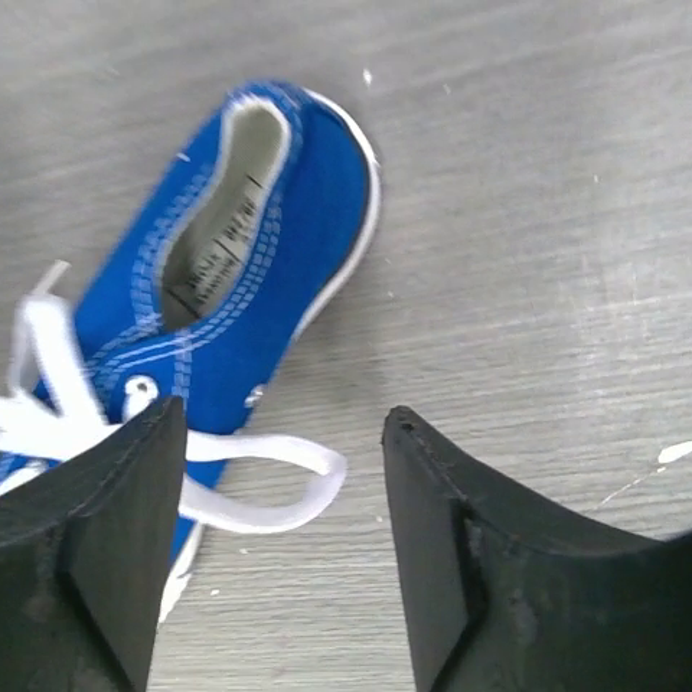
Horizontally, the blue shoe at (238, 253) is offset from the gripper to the left.
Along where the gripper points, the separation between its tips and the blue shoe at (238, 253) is 4 cm.
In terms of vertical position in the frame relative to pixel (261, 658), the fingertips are further up.
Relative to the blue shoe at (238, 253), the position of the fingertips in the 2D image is lower.
